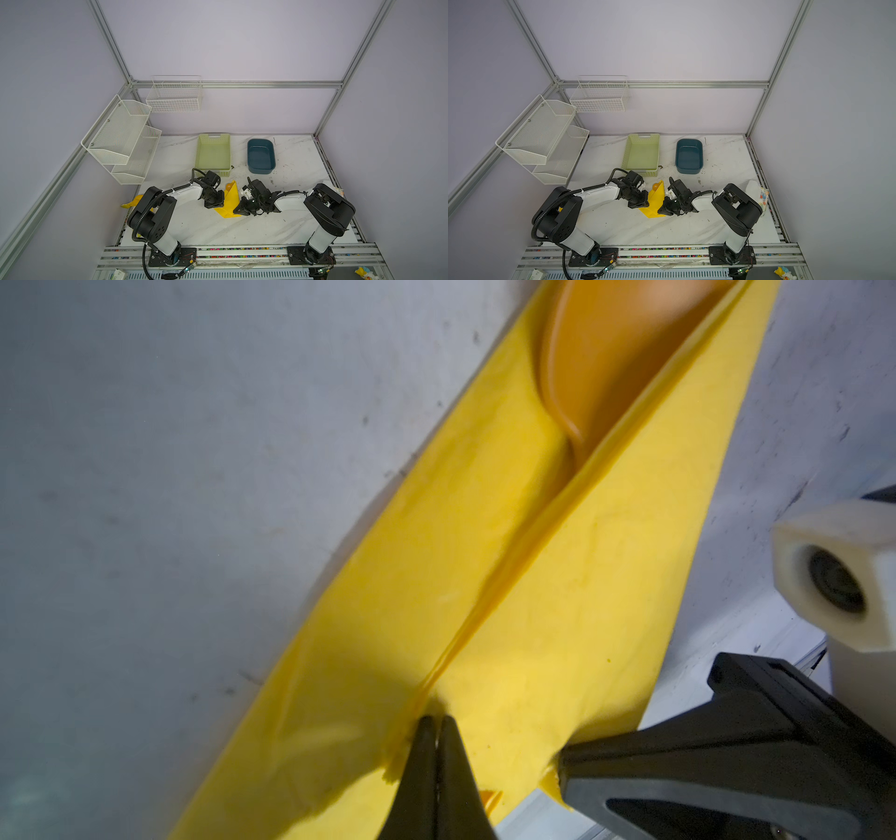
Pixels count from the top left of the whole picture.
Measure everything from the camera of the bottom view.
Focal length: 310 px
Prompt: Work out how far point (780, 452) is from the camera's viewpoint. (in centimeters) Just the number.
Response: 13.8

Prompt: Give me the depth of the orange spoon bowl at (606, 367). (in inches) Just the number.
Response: 2.6

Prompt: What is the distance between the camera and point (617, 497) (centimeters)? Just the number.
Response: 8.2

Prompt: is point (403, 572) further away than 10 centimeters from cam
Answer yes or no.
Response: no

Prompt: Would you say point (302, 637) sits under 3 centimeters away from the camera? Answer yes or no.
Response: no

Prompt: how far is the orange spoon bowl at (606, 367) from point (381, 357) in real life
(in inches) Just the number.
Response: 1.8

